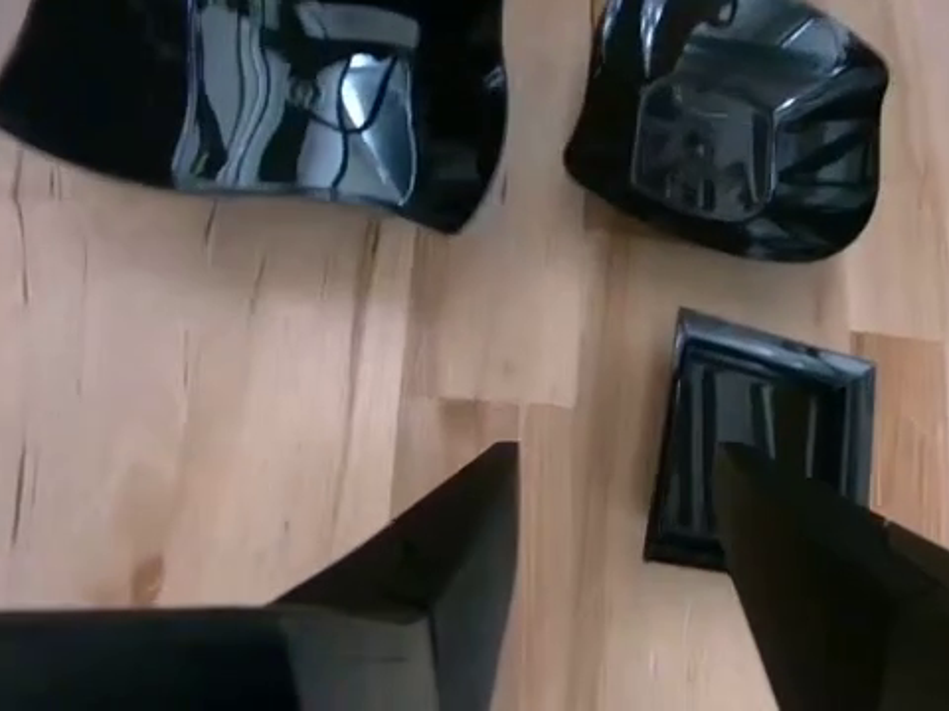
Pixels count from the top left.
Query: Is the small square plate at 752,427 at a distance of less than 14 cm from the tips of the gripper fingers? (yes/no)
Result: yes
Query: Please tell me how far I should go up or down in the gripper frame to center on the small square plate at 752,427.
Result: down by 2.3 cm
